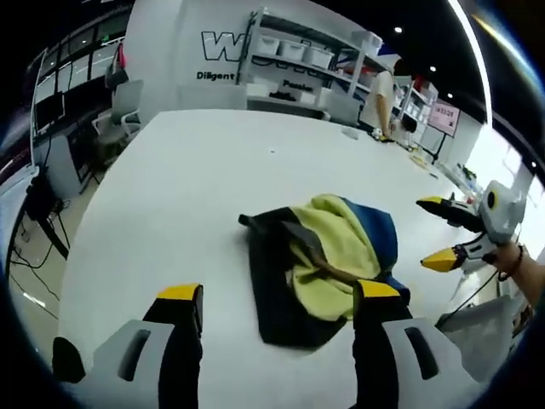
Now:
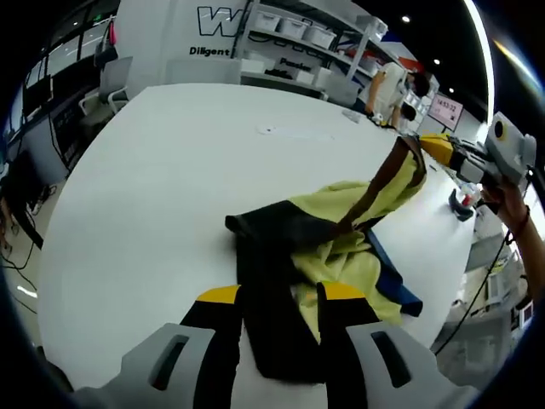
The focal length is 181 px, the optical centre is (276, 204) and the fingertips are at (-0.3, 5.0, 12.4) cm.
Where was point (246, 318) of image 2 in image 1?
[256, 296]
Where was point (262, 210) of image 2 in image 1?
[269, 213]
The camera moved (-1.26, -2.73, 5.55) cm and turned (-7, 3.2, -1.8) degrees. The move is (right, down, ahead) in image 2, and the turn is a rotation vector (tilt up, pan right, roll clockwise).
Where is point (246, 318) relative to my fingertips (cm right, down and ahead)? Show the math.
Same point in image 1: (256, 296)
Lens distortion: too large to triangulate
Depth ≈ 14.2 cm
Right of the camera ≈ -2.8 cm
Down from the camera ≈ 10.5 cm
Offset = (right, down, depth) - fingertips = (-2.8, 10.5, 14.2) - (-0.3, 5.0, 12.4) = (-2.5, 5.5, 1.8) cm
Between the fingers? no
